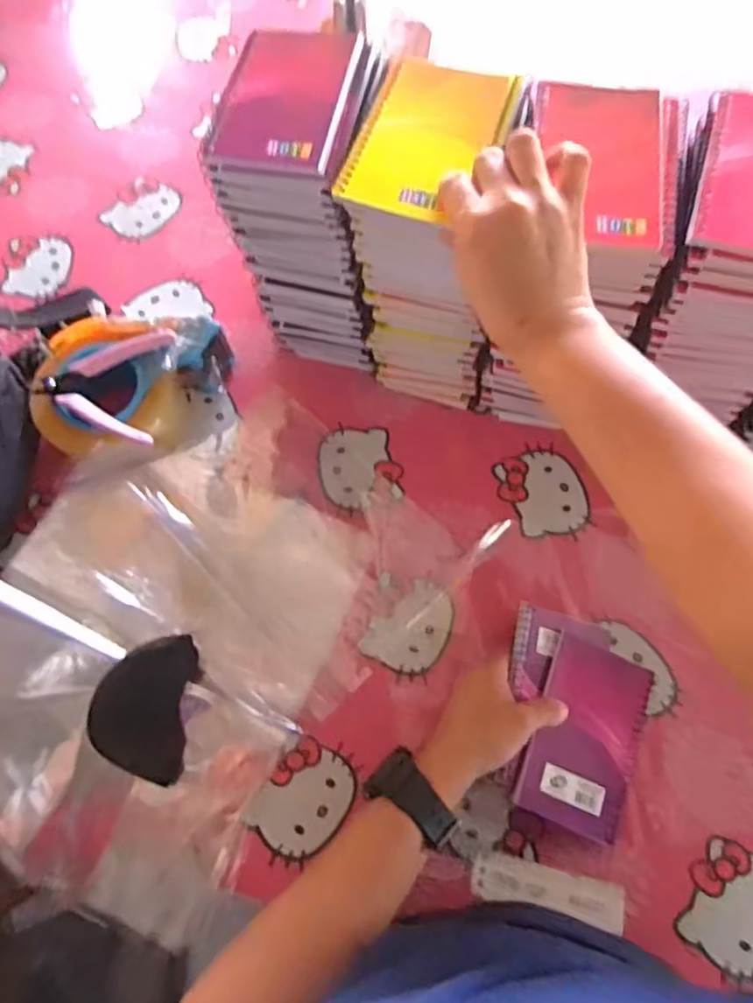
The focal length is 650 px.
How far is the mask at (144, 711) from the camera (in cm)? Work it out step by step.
Endpoints: (166, 637), (166, 788)
Physical size ≈ 11.4 cm
Size in pixels = 788 − 637 = 151 px
Depth = focal length × physical size ÷ size in pixels = 650 × 11.4 ÷ 151 = 49.1 cm
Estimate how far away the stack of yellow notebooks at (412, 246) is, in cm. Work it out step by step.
Endpoints: (443, 66), (394, 390)
Physical size ≈ 26.2 cm
Size in pixels = √((443 − 394)² + (390 − 66)²) = 328 px
Depth = focal length × physical size ÷ size in pixels = 650 × 26.2 ÷ 328 = 51.9 cm
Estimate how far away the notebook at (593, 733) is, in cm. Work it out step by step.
Endpoints: (602, 630), (549, 822)
Physical size ≈ 15.0 cm
Size in pixels = √((602 − 549)² + (822 − 630)²) = 199 px
Depth = focal length × physical size ÷ size in pixels = 650 × 15.0 ÷ 199 = 49.0 cm
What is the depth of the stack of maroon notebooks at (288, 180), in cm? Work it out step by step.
Endpoints: (301, 31), (296, 355)
Physical size ≈ 27.1 cm
Size in pixels = √((301 − 296)² + (355 − 31)²) = 324 px
Depth = focal length × physical size ÷ size in pixels = 650 × 27.1 ÷ 324 = 54.4 cm
